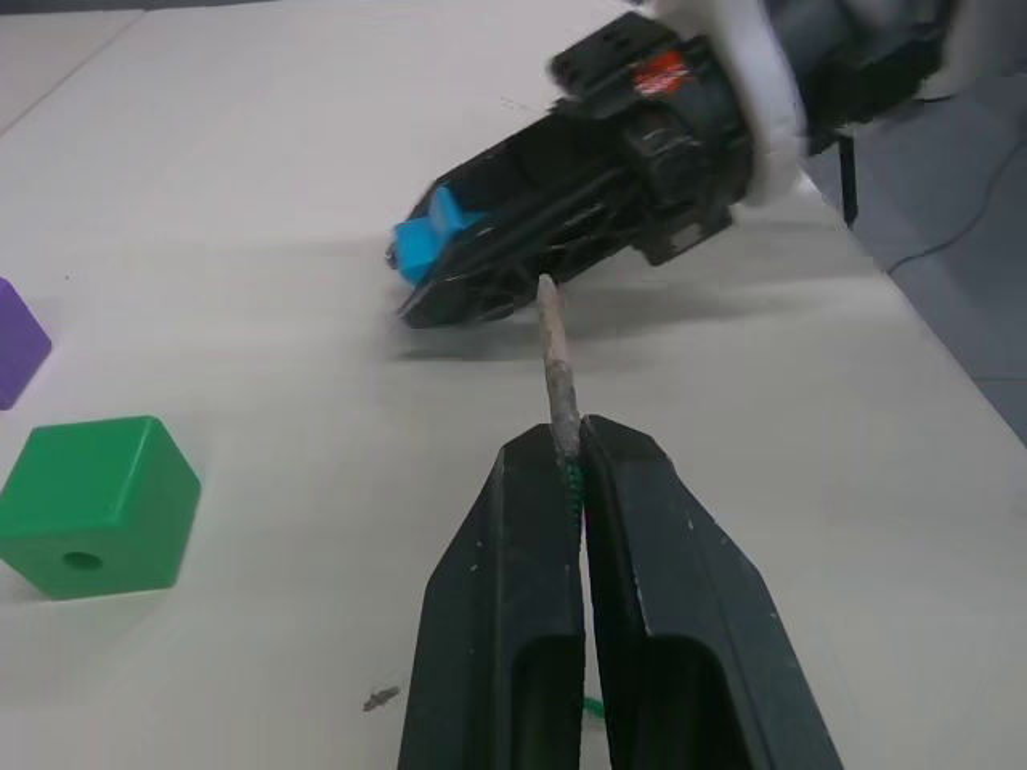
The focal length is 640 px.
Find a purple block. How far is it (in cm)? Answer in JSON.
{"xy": [26, 345], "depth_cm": 19.4}
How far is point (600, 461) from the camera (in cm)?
8.2
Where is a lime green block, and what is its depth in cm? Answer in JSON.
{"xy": [98, 498], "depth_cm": 13.0}
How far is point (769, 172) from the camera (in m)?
0.16
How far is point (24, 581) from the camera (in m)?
0.15
